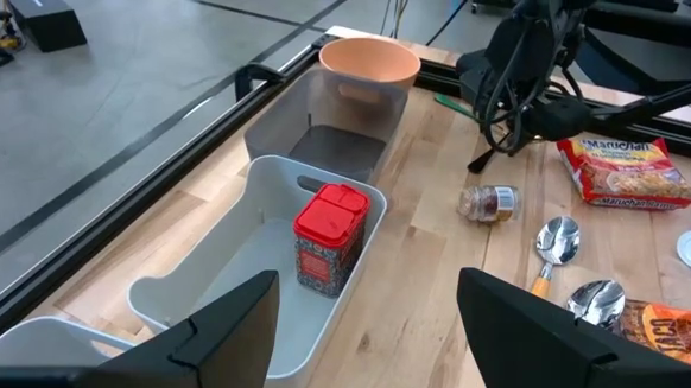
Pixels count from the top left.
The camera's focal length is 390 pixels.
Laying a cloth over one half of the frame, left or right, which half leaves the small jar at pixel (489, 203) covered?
right

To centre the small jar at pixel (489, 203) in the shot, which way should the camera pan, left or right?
right

